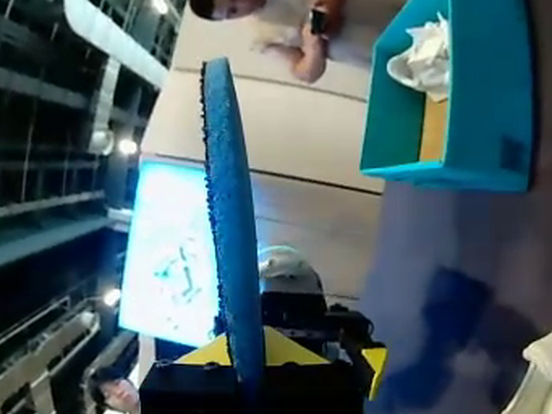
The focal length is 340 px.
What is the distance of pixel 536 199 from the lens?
0.329 m

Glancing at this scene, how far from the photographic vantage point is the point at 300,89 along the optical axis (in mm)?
2178

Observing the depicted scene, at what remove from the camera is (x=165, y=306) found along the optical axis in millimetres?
1879

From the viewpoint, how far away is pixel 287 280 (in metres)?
0.348

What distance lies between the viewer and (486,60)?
0.331 metres

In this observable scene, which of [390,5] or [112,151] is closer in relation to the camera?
[390,5]

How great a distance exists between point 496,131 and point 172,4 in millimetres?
6215

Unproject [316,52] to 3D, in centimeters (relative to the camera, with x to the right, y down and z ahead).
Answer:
(15.3, -55.7, 113.9)

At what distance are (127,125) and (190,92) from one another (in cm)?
428.3

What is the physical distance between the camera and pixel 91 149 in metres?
4.931

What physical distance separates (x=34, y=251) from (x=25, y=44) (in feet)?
9.396

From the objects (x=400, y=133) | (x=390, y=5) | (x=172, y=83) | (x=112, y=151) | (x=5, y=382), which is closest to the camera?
(x=400, y=133)

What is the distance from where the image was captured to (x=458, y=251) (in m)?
0.501

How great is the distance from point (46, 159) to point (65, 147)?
1.486ft

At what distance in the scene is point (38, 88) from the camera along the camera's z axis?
363.5 cm

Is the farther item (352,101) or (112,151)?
(112,151)

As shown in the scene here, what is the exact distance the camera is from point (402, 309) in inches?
26.23

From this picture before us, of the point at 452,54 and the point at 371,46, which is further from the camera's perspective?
the point at 371,46

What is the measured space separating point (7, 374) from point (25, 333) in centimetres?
76.1

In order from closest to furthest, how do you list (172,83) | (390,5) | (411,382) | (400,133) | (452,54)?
(452,54) → (411,382) → (400,133) → (390,5) → (172,83)

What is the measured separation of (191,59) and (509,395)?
2380 millimetres

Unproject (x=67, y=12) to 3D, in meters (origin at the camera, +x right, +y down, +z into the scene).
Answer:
(-2.621, -2.508, 3.221)

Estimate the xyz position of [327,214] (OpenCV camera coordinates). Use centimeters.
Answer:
(31.1, 4.4, 203.1)
